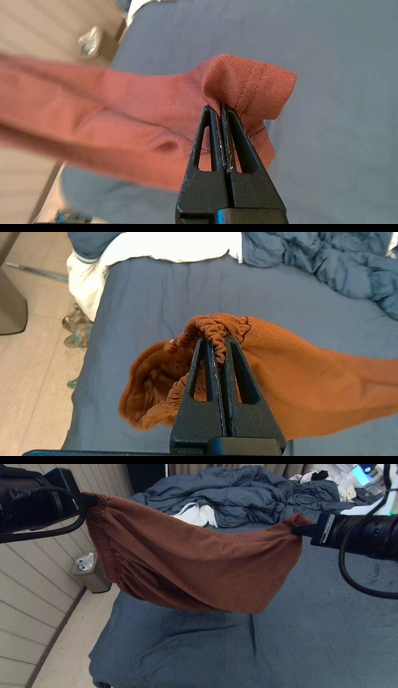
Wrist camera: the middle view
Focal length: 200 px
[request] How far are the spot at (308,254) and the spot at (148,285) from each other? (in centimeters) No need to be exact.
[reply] Approximately 70 cm.
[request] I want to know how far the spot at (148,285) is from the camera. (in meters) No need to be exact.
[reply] Approximately 0.65 m.
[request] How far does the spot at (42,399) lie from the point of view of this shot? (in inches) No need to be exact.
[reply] Approximately 37 in.
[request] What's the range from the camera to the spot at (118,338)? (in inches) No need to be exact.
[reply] Approximately 22 in.
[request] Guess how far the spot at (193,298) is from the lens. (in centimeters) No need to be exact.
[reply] Approximately 68 cm.
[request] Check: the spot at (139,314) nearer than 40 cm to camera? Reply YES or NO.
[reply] NO.
